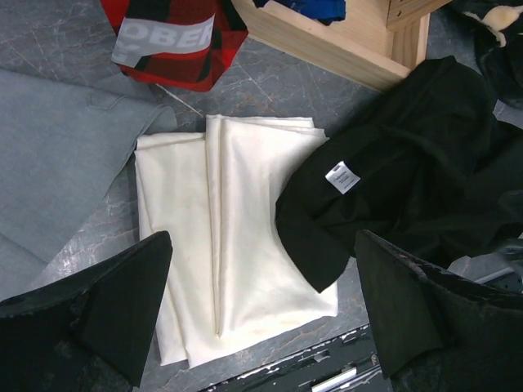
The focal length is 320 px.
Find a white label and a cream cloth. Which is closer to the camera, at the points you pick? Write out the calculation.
White label: pixel (340, 175), depth ~ 38.5 cm
Cream cloth: pixel (237, 291), depth ~ 33.6 cm
Compare the depths: 33.6 < 38.5
Closer to the camera: cream cloth
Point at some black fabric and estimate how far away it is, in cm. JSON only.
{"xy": [438, 165], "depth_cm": 37.8}
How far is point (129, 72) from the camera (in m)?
0.23
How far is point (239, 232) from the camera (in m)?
0.34
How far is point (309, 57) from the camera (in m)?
0.40
